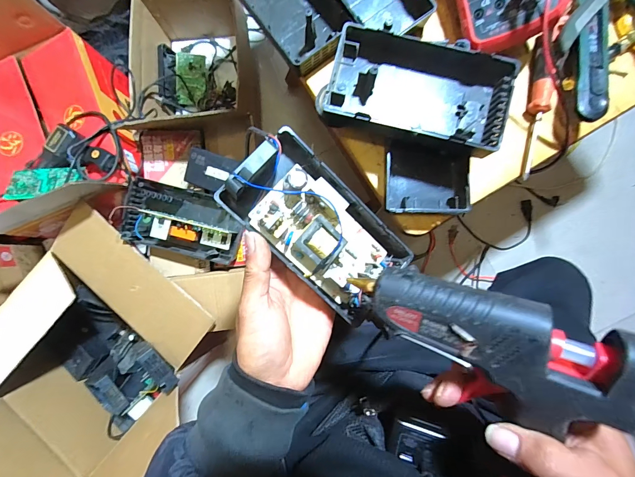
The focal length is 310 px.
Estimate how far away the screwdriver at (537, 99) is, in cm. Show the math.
Edge pixels: (541, 35), (526, 179)
Real size parallel to the image plane ≈ 15.4 cm
Size in the image = √((541 - 526)² + (179 - 35)²) = 145 px
Distance = focal length × real size / size in the image = 310 × 15.4 / 145 = 32.9 cm
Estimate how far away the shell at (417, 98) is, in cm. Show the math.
Edge pixels: (331, 75), (509, 112)
Real size parallel to the image plane ≈ 18.7 cm
Size in the image = √((509 - 331)² + (112 - 75)²) = 182 px
Distance = focal length × real size / size in the image = 310 × 18.7 / 182 = 31.9 cm
